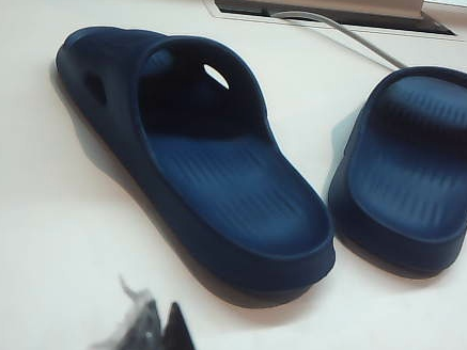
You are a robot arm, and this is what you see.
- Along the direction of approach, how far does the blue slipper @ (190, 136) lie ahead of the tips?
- roughly 8.8 inches
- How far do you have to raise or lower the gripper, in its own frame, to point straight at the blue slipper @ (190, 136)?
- down by 3.5 inches
